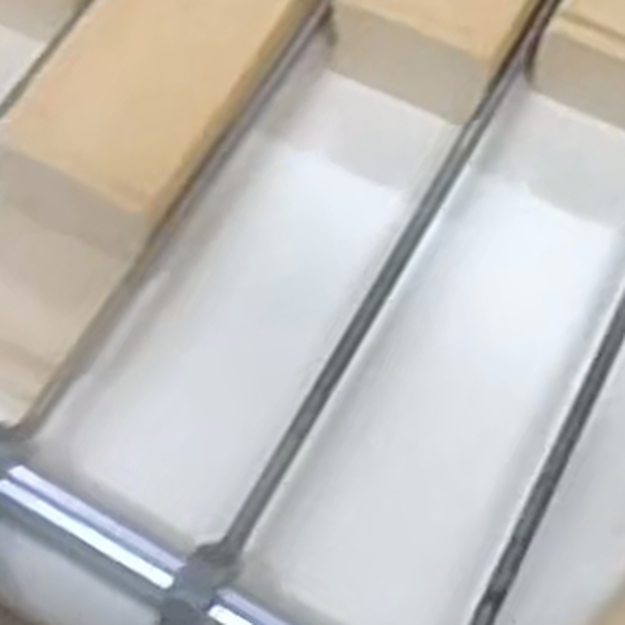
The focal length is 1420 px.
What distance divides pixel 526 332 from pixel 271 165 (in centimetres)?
13.8

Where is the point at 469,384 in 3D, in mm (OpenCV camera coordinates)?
(70, 32, 647)

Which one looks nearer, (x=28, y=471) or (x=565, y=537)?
(x=28, y=471)

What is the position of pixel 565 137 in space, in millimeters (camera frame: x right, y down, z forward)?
(118, -82, 669)

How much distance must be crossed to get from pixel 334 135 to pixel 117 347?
0.148 meters

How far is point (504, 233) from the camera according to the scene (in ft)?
2.098

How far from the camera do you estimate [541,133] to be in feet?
2.211

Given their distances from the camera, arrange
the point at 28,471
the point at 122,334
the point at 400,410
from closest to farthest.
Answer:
the point at 28,471 < the point at 122,334 < the point at 400,410

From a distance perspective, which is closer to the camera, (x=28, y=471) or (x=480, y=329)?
(x=28, y=471)

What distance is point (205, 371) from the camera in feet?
1.946

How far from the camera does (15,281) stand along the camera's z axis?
23.27 inches

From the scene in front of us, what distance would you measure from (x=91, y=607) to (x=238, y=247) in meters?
0.179

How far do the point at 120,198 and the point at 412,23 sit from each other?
5.88 inches

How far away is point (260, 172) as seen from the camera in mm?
653

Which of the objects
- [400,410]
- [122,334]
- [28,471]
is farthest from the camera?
[400,410]

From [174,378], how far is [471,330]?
14.3cm

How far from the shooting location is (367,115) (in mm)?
657

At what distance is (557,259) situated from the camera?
0.635 metres

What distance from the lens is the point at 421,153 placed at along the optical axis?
0.639m

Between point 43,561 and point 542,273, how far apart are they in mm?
254

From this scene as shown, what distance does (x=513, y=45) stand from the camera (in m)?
0.609

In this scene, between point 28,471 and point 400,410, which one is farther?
point 400,410

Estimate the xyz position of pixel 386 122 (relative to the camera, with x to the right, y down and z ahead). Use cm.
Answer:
(3.4, -8.8, 65.4)
